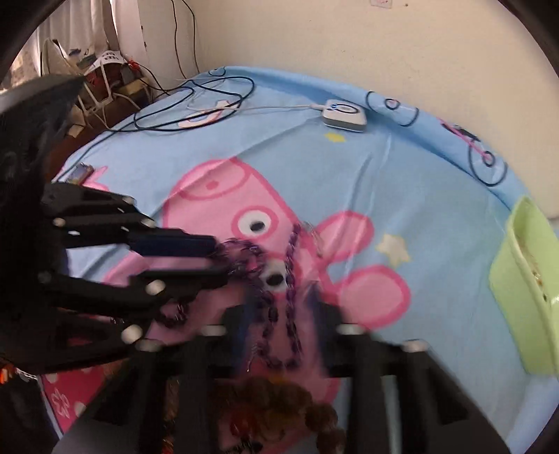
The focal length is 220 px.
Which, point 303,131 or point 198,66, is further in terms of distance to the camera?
point 198,66

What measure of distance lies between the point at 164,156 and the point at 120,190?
69mm

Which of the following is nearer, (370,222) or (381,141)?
(370,222)

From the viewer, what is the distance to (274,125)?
0.250 m

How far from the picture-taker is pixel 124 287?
3.17 inches

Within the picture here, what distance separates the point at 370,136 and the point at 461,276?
0.199 metres

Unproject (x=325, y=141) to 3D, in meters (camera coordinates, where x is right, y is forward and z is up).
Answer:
(0.050, 0.225, 0.111)

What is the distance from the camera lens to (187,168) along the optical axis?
0.670ft

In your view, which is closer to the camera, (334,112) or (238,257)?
(238,257)

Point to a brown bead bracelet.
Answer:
(280, 402)

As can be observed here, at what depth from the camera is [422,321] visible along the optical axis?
111 mm

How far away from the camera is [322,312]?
9.2 cm

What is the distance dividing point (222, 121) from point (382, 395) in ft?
1.083

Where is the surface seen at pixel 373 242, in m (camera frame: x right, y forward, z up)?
(0.067, 0.147, -0.003)

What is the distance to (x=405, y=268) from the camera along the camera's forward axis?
0.441 ft

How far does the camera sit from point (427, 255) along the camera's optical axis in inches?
5.48

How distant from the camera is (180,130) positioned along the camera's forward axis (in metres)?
0.262

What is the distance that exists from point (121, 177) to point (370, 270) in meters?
0.287
